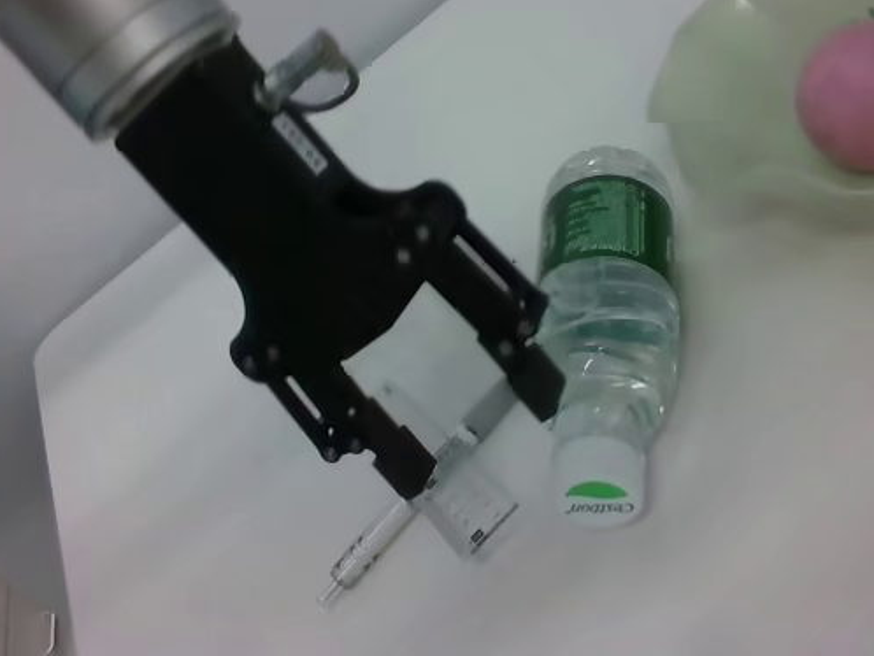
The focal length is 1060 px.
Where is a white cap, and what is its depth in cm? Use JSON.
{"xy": [599, 470], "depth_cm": 36.2}
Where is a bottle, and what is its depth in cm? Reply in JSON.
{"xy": [609, 323], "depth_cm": 39.8}
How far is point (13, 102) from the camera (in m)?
0.788
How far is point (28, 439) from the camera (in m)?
0.872
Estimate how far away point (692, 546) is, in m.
0.370
